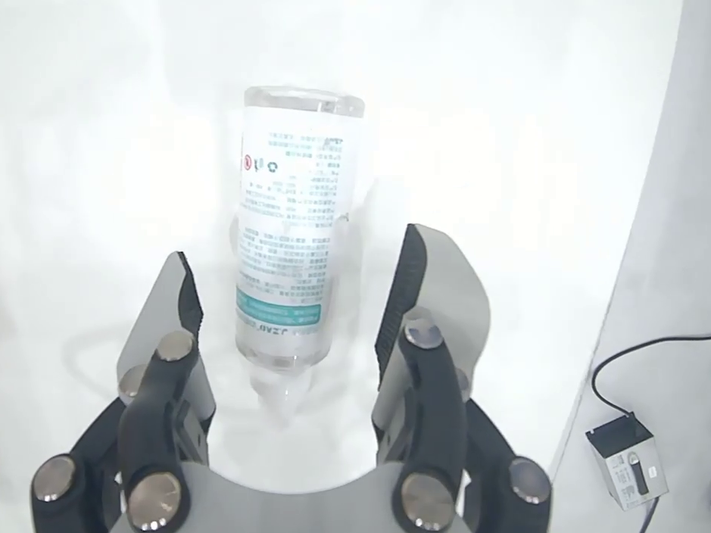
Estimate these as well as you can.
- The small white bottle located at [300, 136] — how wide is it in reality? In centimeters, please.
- 3.7 cm
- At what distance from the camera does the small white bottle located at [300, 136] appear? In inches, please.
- 4.3 in
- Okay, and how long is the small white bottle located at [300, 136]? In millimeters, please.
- 96 mm
